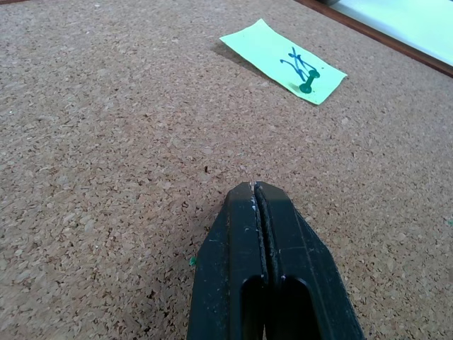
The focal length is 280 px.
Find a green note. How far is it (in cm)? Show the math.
Location: (294, 67)
Edge pixels: (239, 31), (331, 92)
Apparent span = √((331 - 239)² + (92 - 31)²) = 110 px
Real span ≈ 7.4 cm
Depth = focal length · real span / apparent span = 280 · 7.4 / 110 = 18.8 cm
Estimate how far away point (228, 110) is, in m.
0.138
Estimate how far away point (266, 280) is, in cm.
6.1
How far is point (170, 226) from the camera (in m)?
0.095
